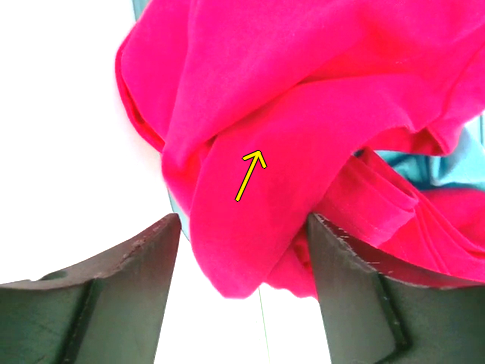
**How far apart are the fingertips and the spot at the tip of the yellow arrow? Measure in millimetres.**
35 millimeters.

